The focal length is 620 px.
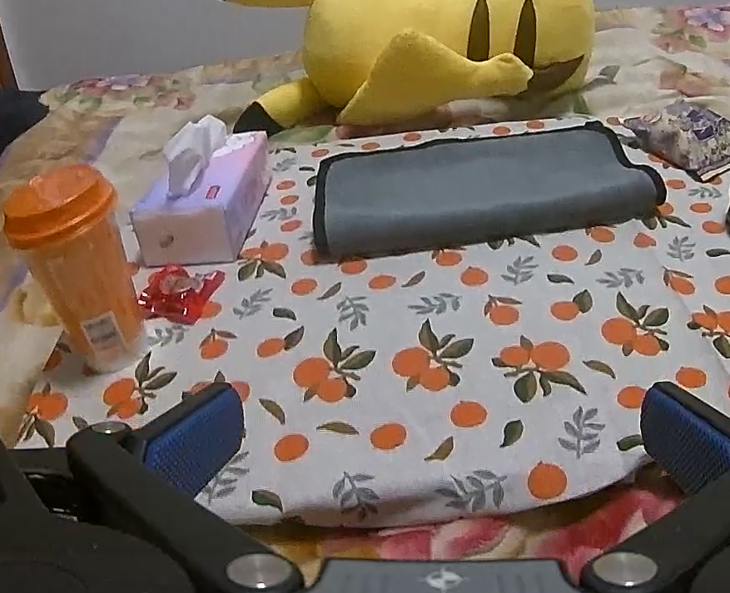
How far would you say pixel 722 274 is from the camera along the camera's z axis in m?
0.407

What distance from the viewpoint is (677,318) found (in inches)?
15.02

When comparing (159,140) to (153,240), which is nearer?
(153,240)

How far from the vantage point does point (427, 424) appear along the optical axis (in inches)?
13.67

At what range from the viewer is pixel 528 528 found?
0.985 feet

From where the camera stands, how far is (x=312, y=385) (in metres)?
0.386

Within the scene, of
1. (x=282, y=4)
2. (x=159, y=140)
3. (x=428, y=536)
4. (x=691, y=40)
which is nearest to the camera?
(x=428, y=536)

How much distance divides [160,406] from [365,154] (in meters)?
0.352

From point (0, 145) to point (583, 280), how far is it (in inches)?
31.27

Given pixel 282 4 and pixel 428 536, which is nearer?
pixel 428 536

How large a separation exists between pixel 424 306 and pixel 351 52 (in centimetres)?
39.1

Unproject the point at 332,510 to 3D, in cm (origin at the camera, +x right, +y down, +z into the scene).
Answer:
(-1.9, 11.2, 31.3)

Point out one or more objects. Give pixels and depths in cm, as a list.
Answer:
- orange cup (73,264): 36.0 cm
- tissue box (207,201): 48.6 cm
- orange-print cloth (490,334): 40.1 cm
- yellow plush (432,27): 68.2 cm
- purple snack packet (694,136): 53.6 cm

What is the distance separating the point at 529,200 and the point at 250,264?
23.5 centimetres

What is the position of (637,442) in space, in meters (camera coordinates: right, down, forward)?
(0.144, 0.081, 0.304)

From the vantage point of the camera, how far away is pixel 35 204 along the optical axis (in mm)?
346

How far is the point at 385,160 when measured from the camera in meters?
0.605

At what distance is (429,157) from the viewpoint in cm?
60.0
